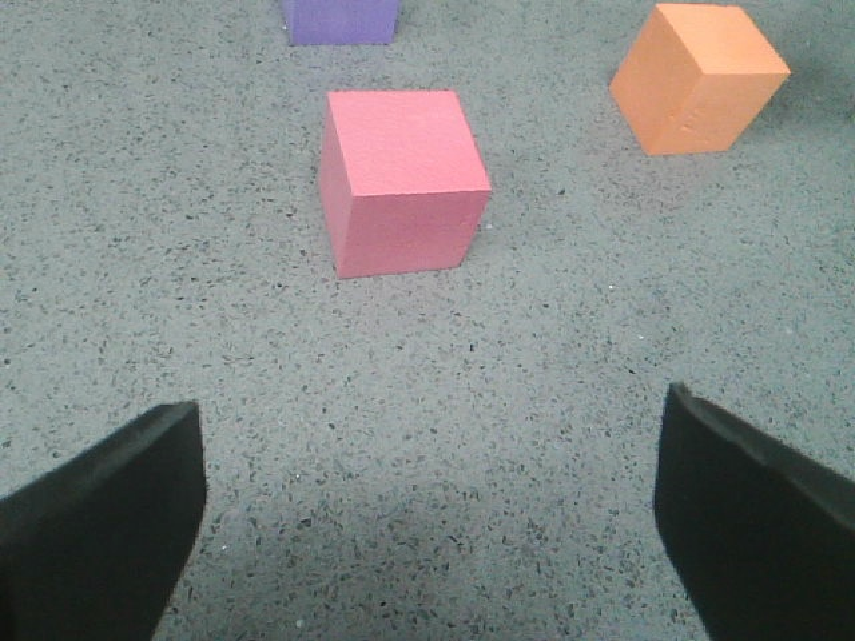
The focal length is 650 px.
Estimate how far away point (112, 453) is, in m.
0.080
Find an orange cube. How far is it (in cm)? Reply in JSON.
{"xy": [699, 72], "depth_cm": 34.7}
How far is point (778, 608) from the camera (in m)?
0.074
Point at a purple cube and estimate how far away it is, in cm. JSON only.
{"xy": [354, 30], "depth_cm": 38.4}
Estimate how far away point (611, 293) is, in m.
0.328
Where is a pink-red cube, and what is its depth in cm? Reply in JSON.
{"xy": [405, 183], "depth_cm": 26.4}
